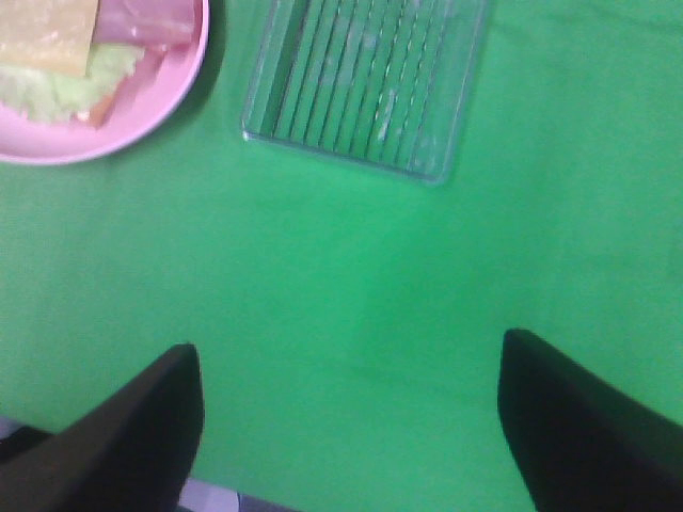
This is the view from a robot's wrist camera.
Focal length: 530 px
Operator: To line the hand up with the cheese at column 46, row 34, how far left or right, and how far up or down in centimeters? Use signs: + is right and down.
Robot: (-17.9, -7.0)
Operator: Tell me the along-axis distance from the gripper's tips to the cheese at column 46, row 34. Give it in centimeters.
Robot: 26.2
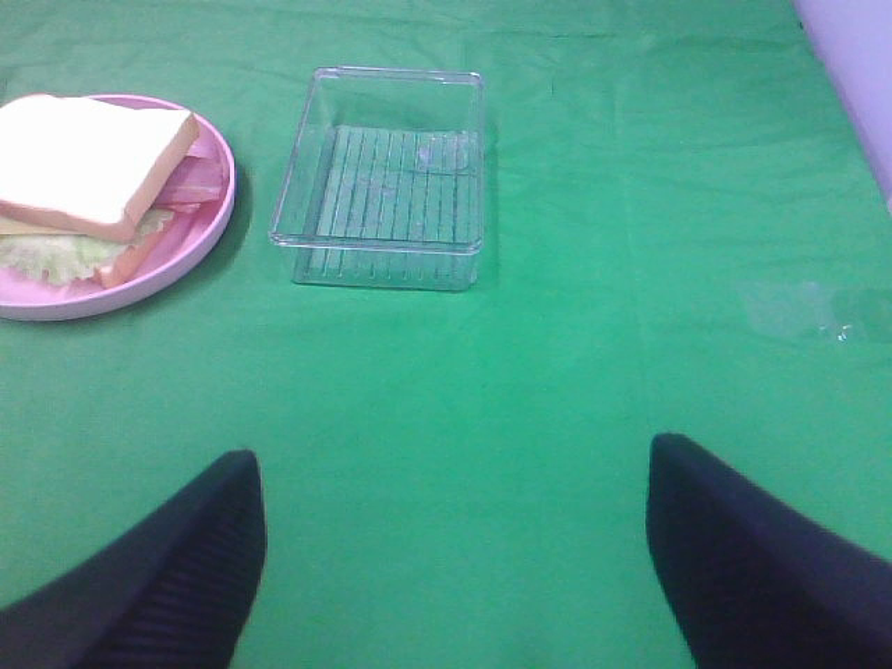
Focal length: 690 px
Operator: Tell me the along-axis distance from the gripper's tips to the plate at column 25, row 300. Give it in centimeters.
Robot: 29.9
